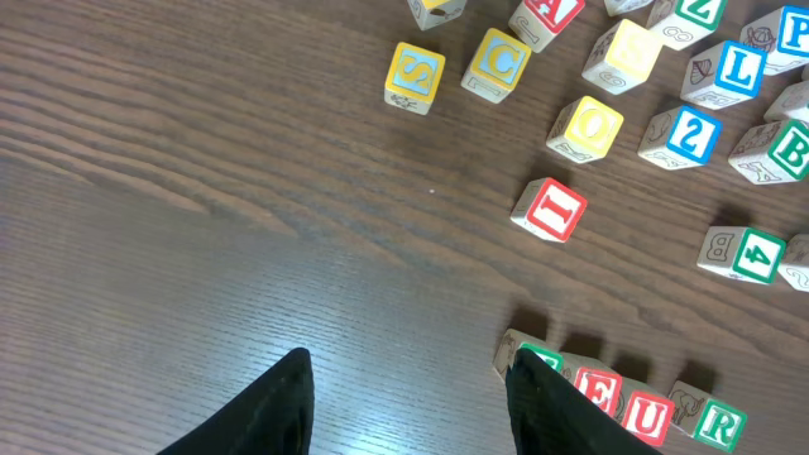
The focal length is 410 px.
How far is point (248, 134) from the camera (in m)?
0.27
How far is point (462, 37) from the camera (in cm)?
27.3
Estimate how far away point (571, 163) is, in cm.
28.1
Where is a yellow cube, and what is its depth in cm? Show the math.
Position in the image: (417, 65)
Opposite edges: (404, 107), (423, 50)
Size in pixels = sqrt((423 - 404)^2 + (107 - 50)^2) = 60 px
Real size: about 3.5 cm
Distance from the camera = focal length * real size / size in pixels = 410 * 3.5 / 60 = 23.9 cm
